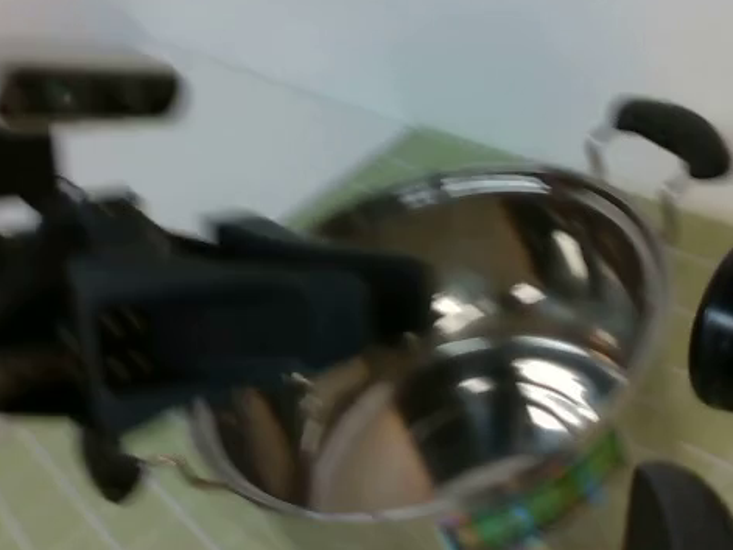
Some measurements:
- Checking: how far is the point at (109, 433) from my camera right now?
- 24.8 cm
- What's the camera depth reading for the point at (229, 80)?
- 106.1 cm
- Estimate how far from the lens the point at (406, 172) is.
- 79.3 cm
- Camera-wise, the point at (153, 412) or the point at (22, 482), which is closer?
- the point at (153, 412)
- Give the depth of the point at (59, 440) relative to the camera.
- 67.6 cm
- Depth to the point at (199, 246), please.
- 28.7 cm
